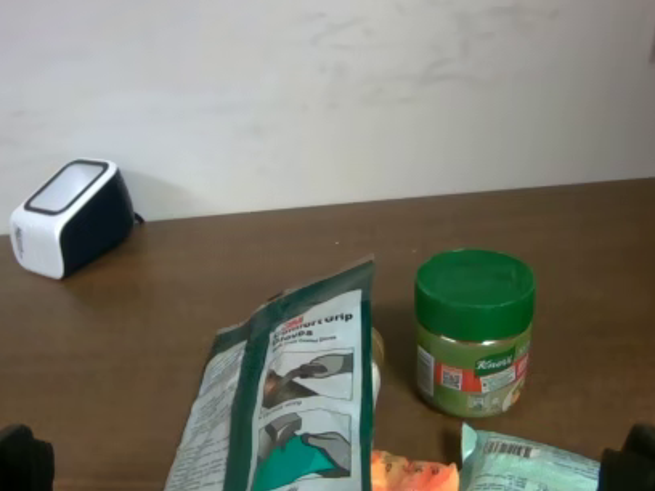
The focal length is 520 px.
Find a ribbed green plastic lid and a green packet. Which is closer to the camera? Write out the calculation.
Ribbed green plastic lid: pixel (474, 283), depth ≈ 28.7 cm
Green packet: pixel (528, 483), depth ≈ 23.1 cm
Compare the depths: 23.1 < 28.7
Answer: green packet
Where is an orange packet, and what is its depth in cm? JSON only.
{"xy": [414, 485], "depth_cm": 24.3}
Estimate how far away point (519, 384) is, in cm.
30.4
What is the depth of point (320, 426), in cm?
24.0
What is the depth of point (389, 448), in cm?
30.3
